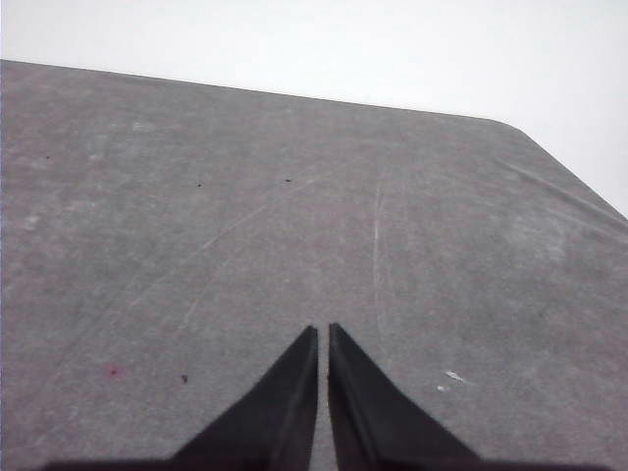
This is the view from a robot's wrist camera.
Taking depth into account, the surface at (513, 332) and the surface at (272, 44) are 52 cm apart.
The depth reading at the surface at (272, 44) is 65 cm.
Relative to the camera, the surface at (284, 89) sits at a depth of 68 cm.
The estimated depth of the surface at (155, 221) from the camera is 36 cm.
